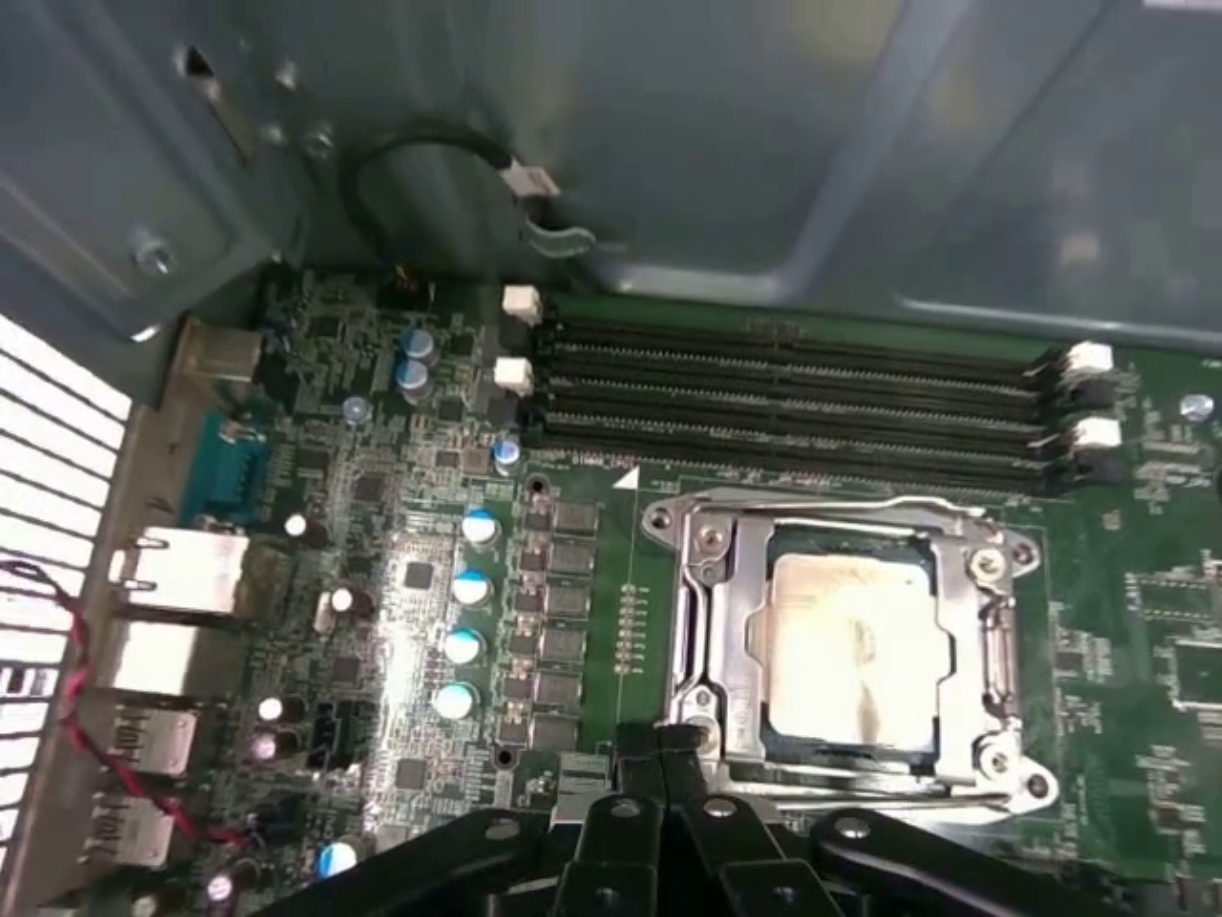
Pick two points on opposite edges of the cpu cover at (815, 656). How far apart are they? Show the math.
Physical size ≈ 8.3 cm
Opposite edges: (673, 656), (1014, 656)
Size in the image = 1014 − 673 = 341 px
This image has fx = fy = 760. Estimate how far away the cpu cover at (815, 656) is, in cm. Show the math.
Depth = focal length × physical size / size in the image = 760 × 8.3 / 341 = 18.5 cm
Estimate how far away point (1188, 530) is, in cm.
19.8
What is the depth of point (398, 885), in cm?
9.3
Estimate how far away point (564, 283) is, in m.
0.211
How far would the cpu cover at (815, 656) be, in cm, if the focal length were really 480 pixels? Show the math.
Depth = focal length × physical size / size in the image = 480 × 8.3 / 341 = 11.7 cm
